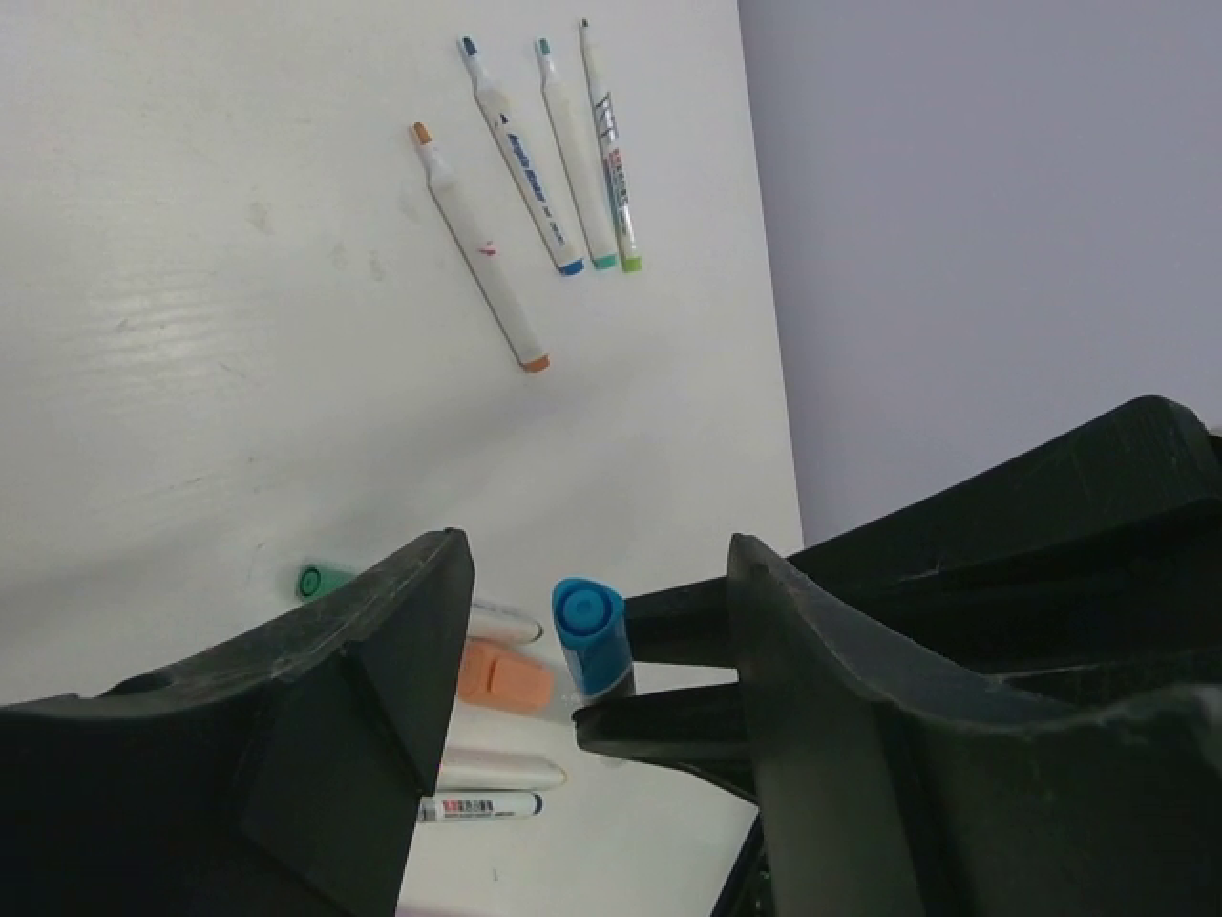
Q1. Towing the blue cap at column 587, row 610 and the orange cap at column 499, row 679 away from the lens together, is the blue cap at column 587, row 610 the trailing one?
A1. Yes

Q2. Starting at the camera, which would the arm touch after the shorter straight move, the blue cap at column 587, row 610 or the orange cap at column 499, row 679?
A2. The blue cap

